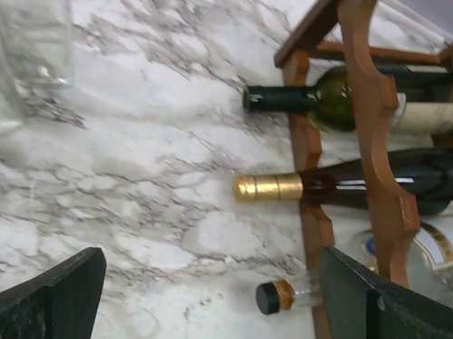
Suppose a sheet of paper hides the photo's left half. Would most of the wine bottle seen at (440,108) be hidden? Answer: no
If the robot grabbed the wine bottle seen at (440,108) when it meant to grab the black cap seen at (268,299), did it err to the right or left? Answer: right
